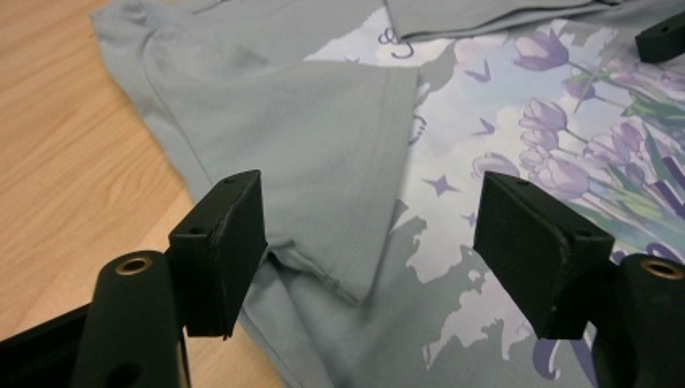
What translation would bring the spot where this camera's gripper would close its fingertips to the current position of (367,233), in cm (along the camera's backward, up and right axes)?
(-5.0, -1.6, 0.2)

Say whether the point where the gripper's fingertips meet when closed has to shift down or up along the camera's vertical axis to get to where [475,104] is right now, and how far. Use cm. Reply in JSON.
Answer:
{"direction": "up", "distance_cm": 5.2}

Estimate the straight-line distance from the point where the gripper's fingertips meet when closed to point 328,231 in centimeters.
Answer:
5.7

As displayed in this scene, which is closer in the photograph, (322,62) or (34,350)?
(34,350)

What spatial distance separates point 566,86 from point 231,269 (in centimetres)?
20.8

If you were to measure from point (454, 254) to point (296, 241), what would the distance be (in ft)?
0.23

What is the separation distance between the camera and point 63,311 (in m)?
0.15

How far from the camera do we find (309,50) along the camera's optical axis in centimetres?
22.5

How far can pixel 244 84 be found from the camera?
0.700ft

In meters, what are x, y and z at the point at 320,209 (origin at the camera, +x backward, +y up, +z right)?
(-0.169, -0.007, -0.011)

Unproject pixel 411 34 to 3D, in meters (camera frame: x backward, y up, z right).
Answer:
(-0.227, 0.104, 0.044)

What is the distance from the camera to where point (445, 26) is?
0.750 ft

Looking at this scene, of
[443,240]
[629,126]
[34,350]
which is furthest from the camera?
[629,126]

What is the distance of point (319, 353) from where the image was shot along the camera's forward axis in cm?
14.0

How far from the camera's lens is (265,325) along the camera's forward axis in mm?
146

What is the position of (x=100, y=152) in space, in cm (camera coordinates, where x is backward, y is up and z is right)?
(-19.9, 2.4, -13.8)

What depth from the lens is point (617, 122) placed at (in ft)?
0.60

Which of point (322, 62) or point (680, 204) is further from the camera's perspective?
point (322, 62)

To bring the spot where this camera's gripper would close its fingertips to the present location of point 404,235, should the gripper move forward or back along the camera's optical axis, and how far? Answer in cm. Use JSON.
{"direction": "forward", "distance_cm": 4.9}

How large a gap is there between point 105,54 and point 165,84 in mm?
56

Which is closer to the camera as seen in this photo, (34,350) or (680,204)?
(34,350)

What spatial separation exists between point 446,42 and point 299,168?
0.13 metres

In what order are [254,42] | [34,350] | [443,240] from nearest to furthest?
[34,350], [443,240], [254,42]

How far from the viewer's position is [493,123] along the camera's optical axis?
188mm

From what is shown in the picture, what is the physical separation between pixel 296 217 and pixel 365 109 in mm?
75

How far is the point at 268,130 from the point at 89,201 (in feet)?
0.33

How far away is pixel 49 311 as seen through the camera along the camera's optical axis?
0.16 meters
